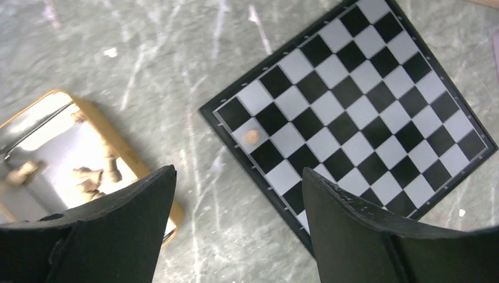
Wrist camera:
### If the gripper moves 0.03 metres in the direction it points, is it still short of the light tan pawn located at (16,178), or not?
Yes

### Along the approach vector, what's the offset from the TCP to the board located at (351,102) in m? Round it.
0.16 metres

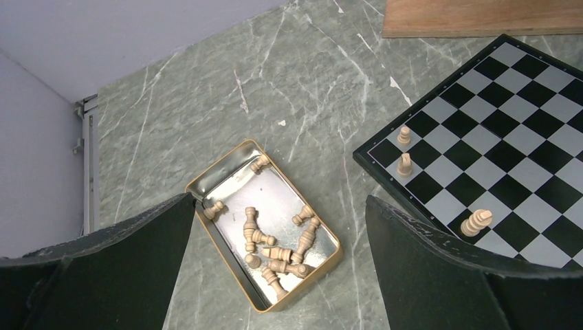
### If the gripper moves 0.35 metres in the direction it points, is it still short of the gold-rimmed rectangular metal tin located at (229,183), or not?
No

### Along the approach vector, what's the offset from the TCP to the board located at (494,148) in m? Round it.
0.16 metres

